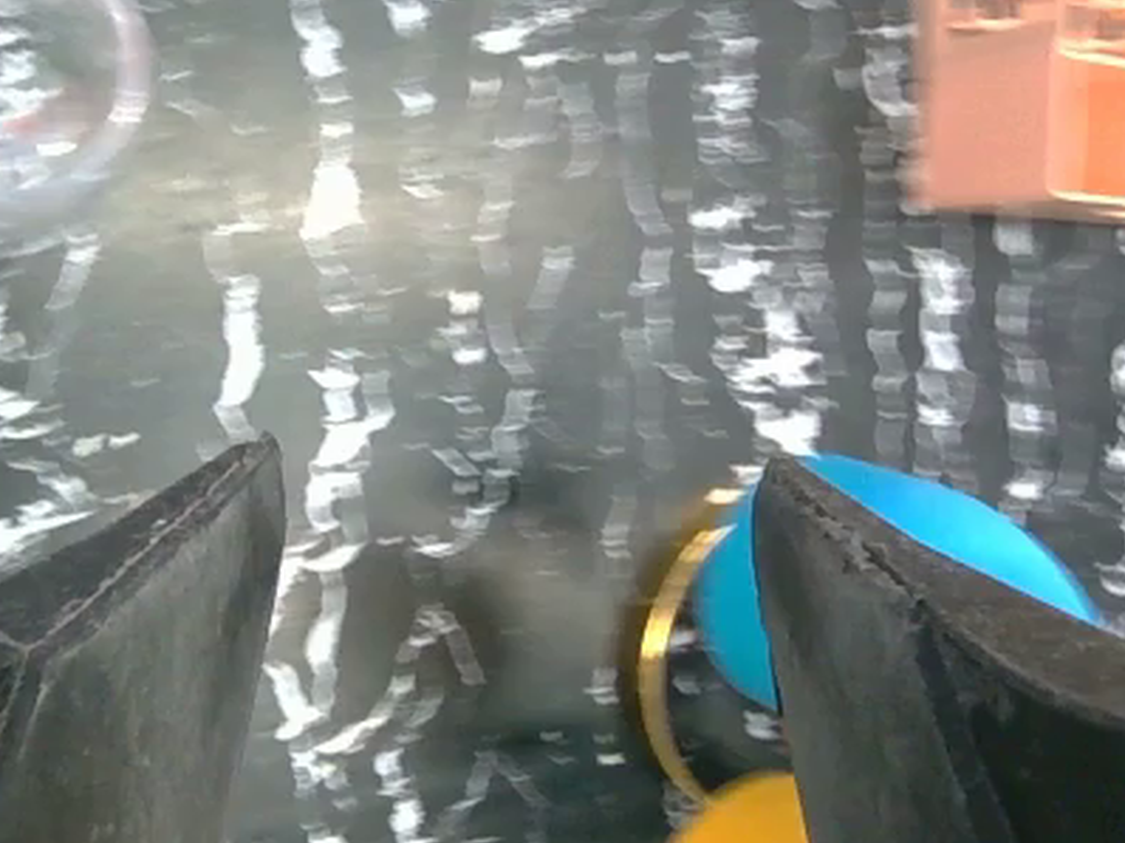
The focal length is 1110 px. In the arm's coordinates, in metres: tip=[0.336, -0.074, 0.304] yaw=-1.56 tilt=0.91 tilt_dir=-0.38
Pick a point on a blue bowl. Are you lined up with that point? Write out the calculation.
Blue bowl: at (956, 524)
Where the gripper would land if lowered vertically: (179, 349)
Error right in the image ~ 0.174 m
Error up in the image ~ -0.041 m
Image right, in the arm's axes = (cos(yaw), sin(yaw)) = (cos(-1.56), sin(-1.56)) = (0.011, -1.000)
Image up, in the arm's axes = (-sin(yaw), cos(yaw)) = (1.000, 0.011)
Move = error right * image right + error up * image up = 0.174 * (0.011, -1.000) + (-0.041) * (1.000, 0.011) = (-0.039, -0.174) m
Goal = tip + move = (0.336, -0.074) + (-0.039, -0.174) = (0.297, -0.248) m
Distance to move = sqrt((-0.039)**2 + (-0.174)**2) = 0.178 m
Lined up (within 0.02 m)? 0.178 >= 0.02, so no
